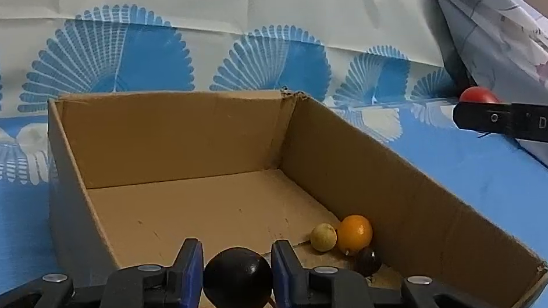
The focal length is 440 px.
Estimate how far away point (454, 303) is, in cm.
8.4
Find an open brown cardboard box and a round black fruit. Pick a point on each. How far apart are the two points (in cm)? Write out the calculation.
Open brown cardboard box: at (420, 217), depth ≈ 37.1 cm
Round black fruit: at (238, 282), depth ≈ 13.9 cm
Difference across the image ≈ 16.8 cm
Depth difference = 37.1 - 13.9 = 23.2 cm
Total distance = √(difference across the image² + depth difference²) = √(16.8² + 23.2²) = 28.6 cm
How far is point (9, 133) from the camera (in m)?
0.528
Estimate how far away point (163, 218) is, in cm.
41.0
